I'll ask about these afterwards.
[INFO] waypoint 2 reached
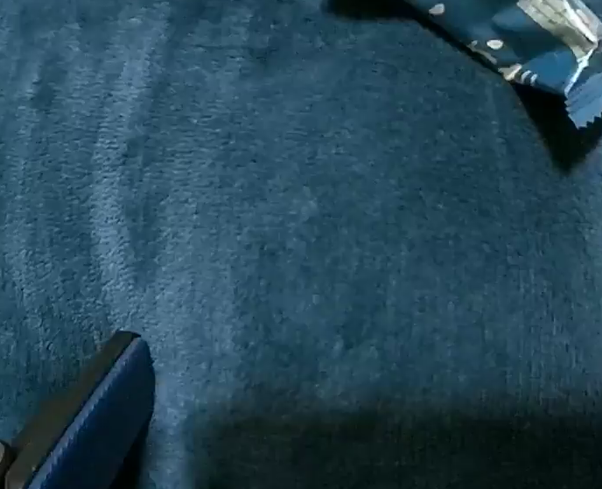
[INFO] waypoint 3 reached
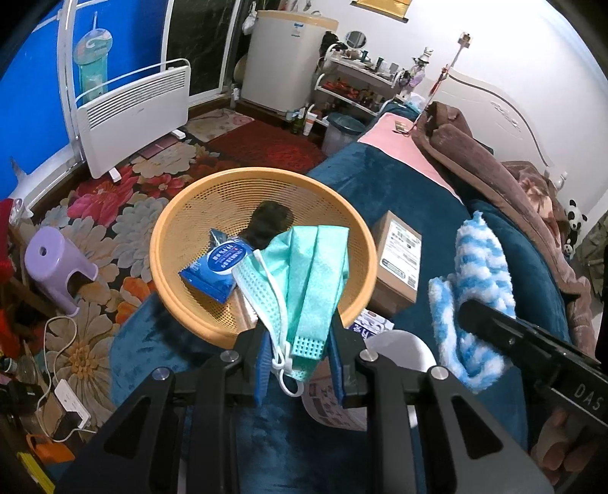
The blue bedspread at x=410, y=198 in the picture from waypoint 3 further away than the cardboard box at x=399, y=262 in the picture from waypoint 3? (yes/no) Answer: Yes.
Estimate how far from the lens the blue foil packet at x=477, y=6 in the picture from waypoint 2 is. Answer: About 9.7 centimetres.
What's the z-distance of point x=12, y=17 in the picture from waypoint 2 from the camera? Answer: 11.9 centimetres, roughly.
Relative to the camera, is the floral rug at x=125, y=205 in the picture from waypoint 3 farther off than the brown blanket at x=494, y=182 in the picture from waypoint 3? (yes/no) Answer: Yes.
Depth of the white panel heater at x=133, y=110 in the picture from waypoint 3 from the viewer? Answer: The depth is 79.2 centimetres.
